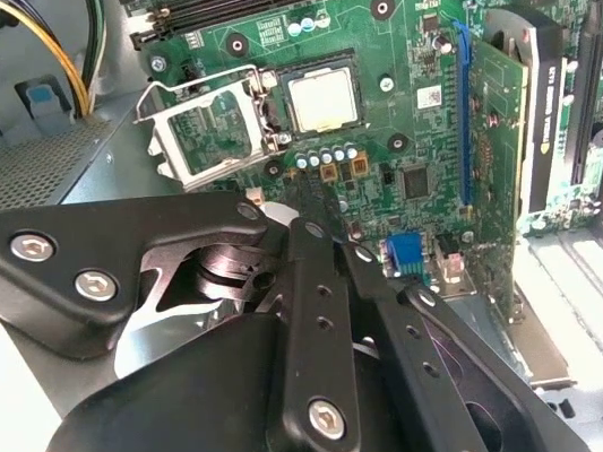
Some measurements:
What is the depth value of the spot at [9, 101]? 25.2 cm
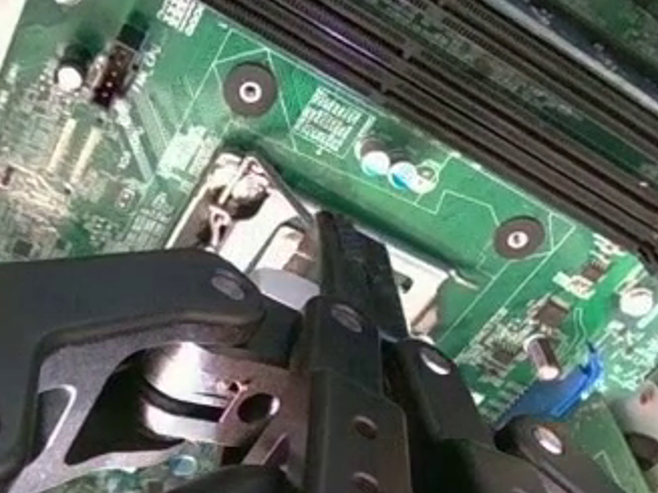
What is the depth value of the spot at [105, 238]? 19.6 cm
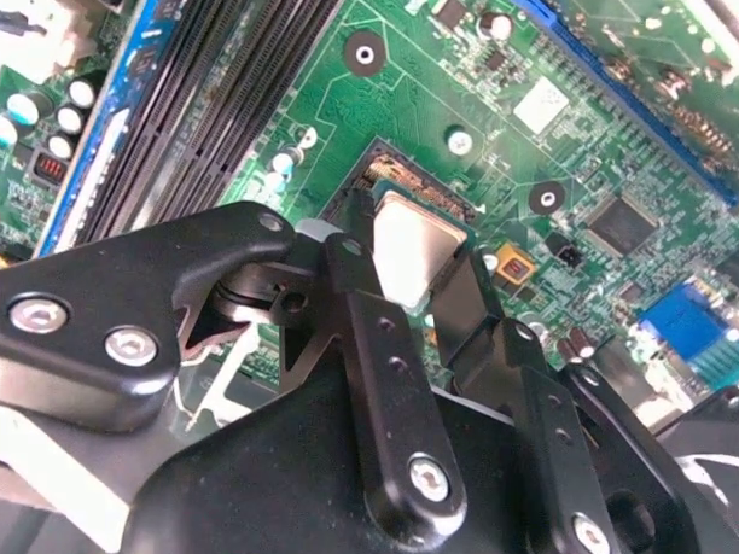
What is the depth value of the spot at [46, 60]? 11.3 cm
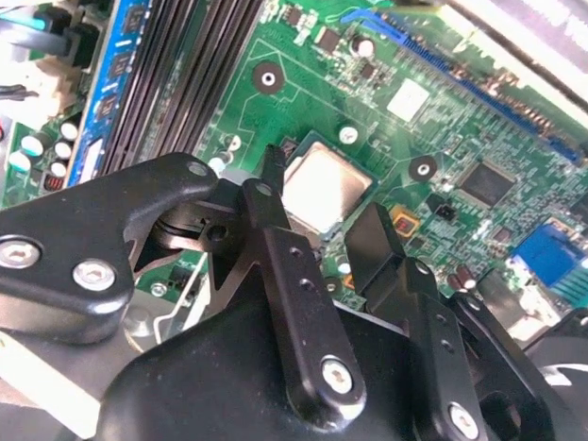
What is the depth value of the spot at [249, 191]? 11.1 cm
